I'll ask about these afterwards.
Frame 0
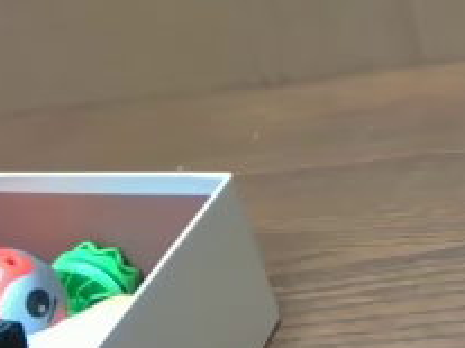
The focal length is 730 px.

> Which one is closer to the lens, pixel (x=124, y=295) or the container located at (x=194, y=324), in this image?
The container located at (x=194, y=324).
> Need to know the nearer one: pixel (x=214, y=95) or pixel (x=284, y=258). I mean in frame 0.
Pixel (x=284, y=258).
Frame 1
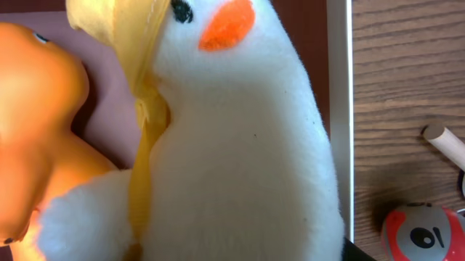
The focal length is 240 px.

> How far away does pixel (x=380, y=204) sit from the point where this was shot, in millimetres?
~196 mm.
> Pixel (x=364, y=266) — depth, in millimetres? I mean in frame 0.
~409 mm.
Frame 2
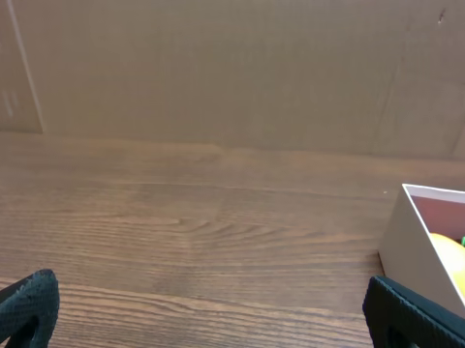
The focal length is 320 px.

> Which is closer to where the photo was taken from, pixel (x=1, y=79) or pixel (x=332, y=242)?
Pixel (x=332, y=242).
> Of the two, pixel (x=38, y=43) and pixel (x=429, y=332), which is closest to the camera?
Pixel (x=429, y=332).
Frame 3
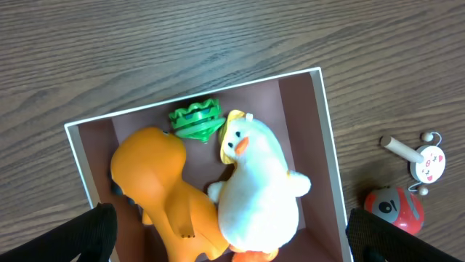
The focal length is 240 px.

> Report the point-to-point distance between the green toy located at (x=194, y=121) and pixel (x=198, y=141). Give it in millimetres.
~55 mm.
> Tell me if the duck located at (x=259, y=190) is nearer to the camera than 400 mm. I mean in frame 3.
Yes.
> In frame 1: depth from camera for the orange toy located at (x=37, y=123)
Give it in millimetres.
~110 mm.
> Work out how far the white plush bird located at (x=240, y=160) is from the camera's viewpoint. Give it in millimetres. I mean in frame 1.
~58 mm.
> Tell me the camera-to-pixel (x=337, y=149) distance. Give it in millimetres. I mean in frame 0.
~531 mm.
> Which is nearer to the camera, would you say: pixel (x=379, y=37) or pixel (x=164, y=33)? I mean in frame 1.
Pixel (x=164, y=33).
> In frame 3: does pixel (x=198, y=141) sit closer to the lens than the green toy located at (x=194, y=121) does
No.
